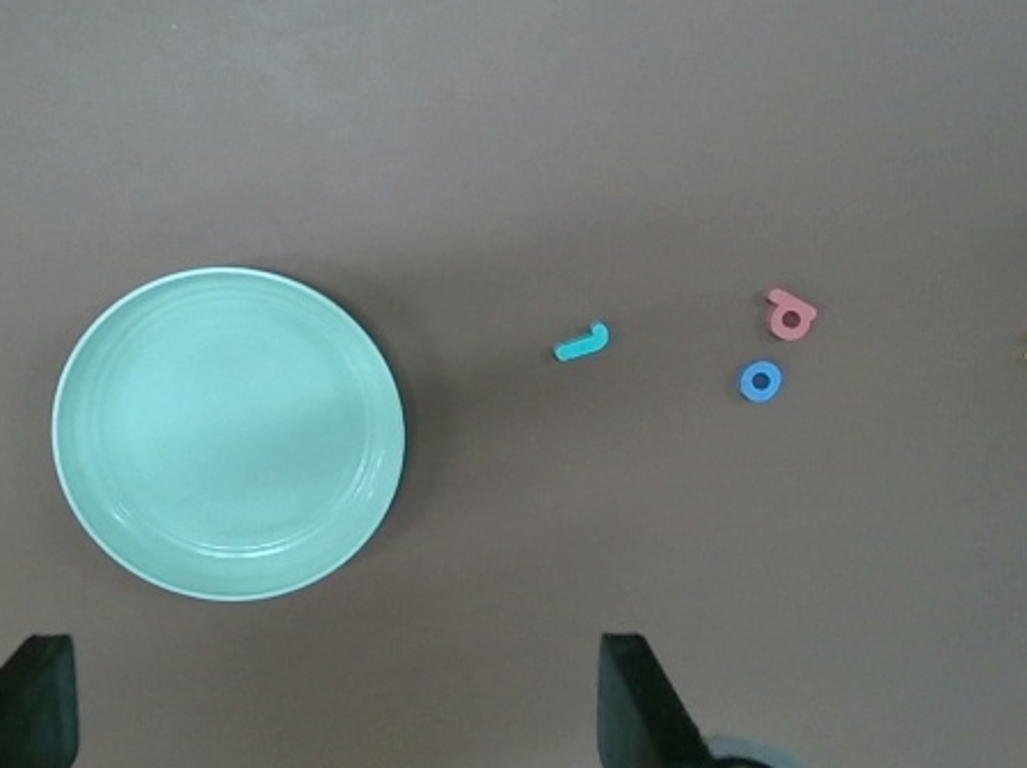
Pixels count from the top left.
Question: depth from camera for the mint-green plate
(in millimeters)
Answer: approx. 519 millimeters

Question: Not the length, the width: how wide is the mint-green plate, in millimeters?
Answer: approx. 196 millimeters

